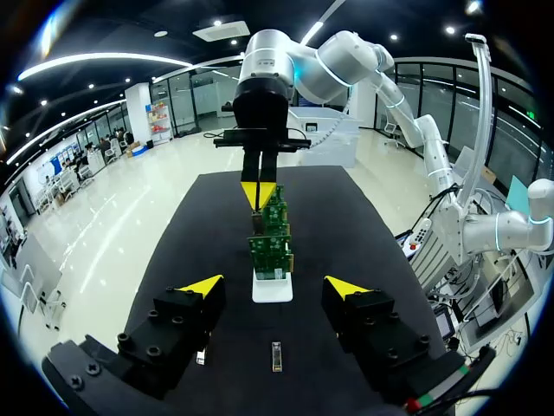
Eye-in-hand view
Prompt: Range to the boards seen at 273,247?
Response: About 11 in.

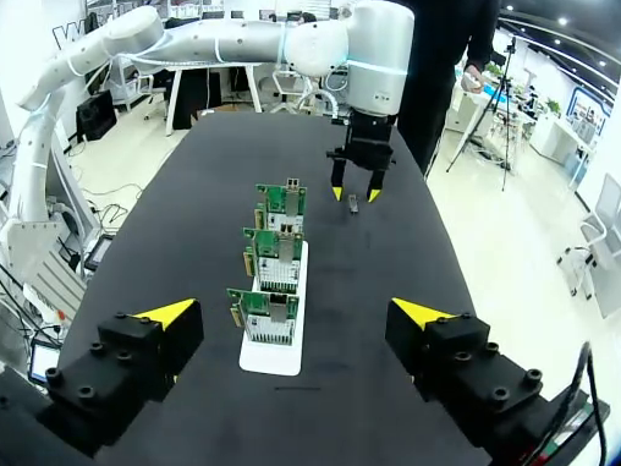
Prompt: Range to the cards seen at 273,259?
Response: About 12 in.

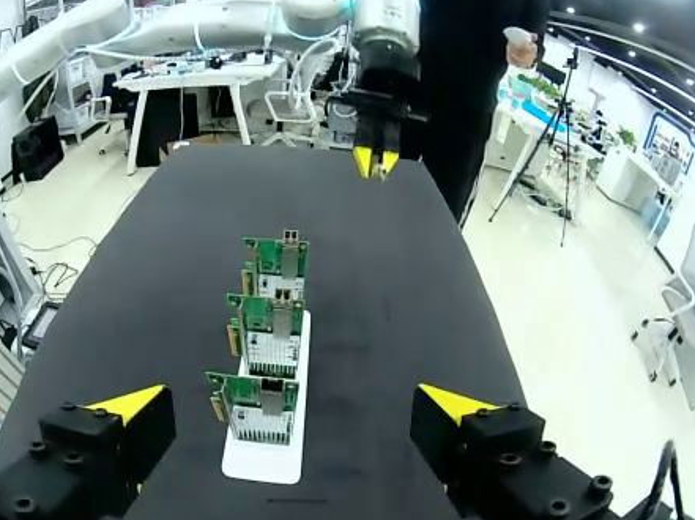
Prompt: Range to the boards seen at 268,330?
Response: About 11 in.

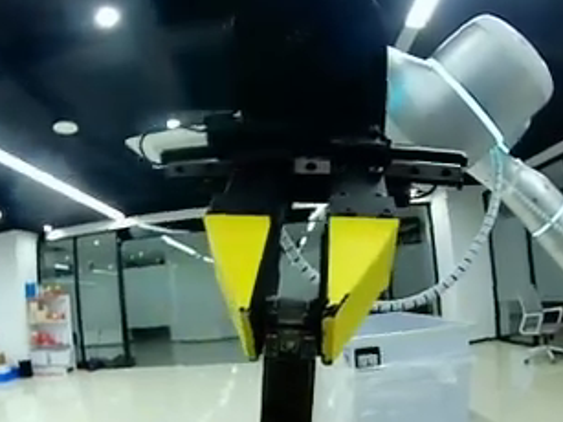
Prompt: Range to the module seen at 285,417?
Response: About 4 in.

